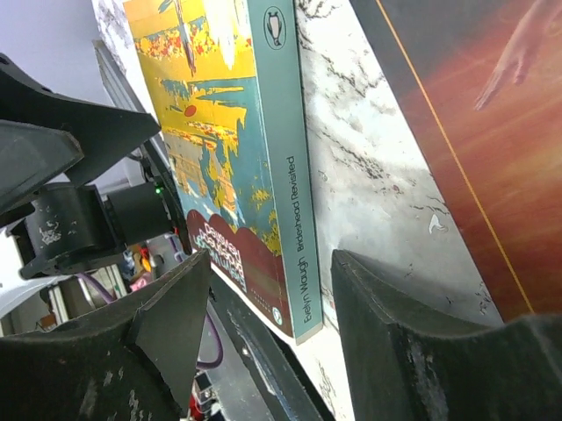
(1) What's the z-distance of the point at (208, 388) from the camera (meters)?
Solution: 0.704
(2) Which one is less deep in the scene, the point at (53, 106) or the point at (305, 81)?
Solution: point at (305, 81)
(3) How distant is the point at (53, 106) from the point at (349, 184) (meters)?
Solution: 0.205
(4) Depth to the point at (349, 132), please. [meters]
Solution: 0.119
